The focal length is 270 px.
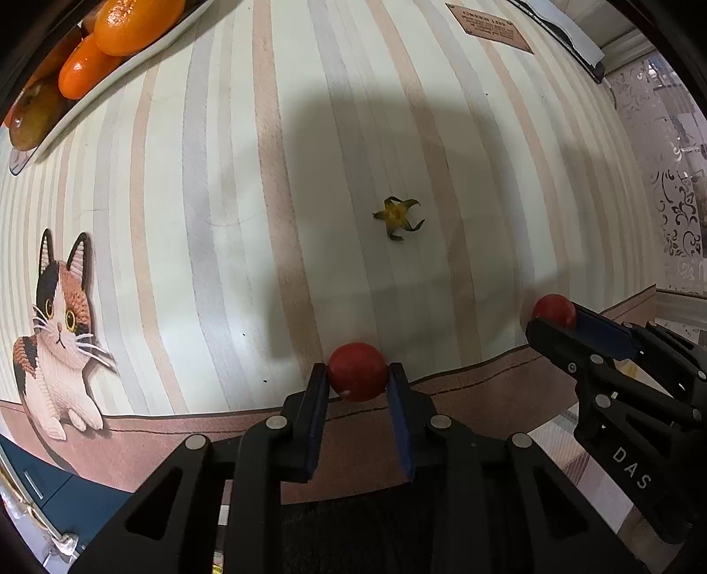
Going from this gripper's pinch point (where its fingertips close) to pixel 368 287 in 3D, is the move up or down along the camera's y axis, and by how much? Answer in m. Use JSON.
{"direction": "up", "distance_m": 0.040}

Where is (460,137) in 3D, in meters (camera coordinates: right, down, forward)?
(0.055, -0.084, 0.114)

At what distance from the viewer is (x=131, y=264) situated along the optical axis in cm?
10.8

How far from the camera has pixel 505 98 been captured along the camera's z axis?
0.371ft

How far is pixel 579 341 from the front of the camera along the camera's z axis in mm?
94

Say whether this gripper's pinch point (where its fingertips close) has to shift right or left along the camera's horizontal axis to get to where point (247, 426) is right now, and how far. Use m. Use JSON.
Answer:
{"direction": "left", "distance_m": 0.054}

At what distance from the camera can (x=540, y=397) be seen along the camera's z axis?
0.133m

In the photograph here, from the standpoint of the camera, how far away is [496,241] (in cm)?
12.3

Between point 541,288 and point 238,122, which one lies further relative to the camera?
point 541,288

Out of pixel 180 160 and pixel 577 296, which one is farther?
pixel 577 296

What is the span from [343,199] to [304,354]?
71 mm

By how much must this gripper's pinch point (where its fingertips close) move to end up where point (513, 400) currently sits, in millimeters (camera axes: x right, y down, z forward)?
(93, 24, 0)

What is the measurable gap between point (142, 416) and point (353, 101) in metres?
0.214

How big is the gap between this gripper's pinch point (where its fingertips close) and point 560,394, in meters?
0.141

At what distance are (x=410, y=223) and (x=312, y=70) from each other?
10.1 cm

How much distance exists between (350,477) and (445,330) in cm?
9.6

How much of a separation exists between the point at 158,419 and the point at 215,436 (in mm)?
40

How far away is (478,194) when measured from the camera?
11.9 centimetres

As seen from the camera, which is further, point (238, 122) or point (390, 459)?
point (390, 459)

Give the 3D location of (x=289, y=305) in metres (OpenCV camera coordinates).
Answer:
(-0.028, 0.003, 0.116)

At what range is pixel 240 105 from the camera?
10.5 cm

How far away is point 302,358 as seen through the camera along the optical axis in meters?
0.118

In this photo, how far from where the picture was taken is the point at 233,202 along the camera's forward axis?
11.0cm

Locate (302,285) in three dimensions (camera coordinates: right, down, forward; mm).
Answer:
(-23, -6, 116)

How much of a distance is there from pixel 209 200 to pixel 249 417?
108 millimetres
